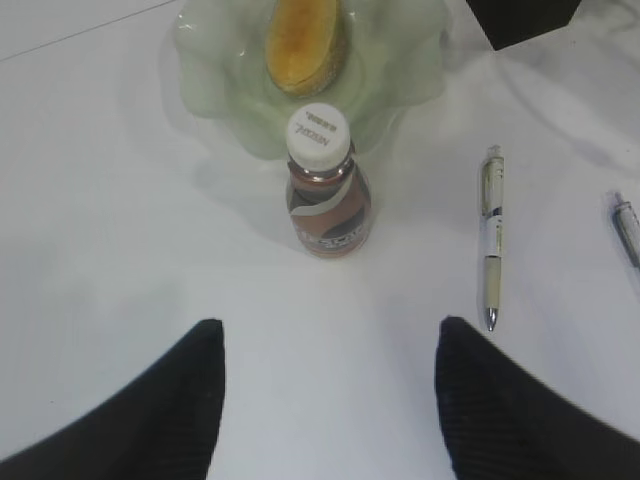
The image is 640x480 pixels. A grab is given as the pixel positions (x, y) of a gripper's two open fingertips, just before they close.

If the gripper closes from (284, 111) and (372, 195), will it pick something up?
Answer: Yes

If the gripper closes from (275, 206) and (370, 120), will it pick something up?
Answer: Yes

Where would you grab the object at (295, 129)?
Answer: [[268, 180], [374, 165]]

